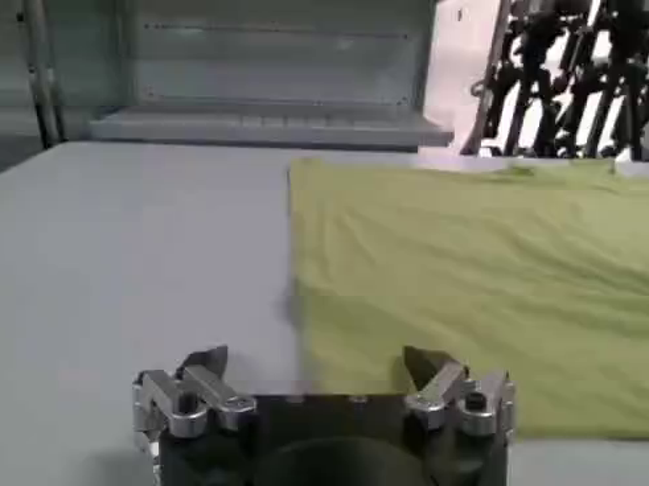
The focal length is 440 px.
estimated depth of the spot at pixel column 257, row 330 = 24.4 centimeters.
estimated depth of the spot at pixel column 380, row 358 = 23.2 centimeters.
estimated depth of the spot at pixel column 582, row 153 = 133.9 centimeters.
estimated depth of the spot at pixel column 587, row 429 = 20.2 centimeters.
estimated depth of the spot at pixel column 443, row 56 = 143.0 centimeters.
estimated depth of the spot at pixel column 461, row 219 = 41.9 centimeters.
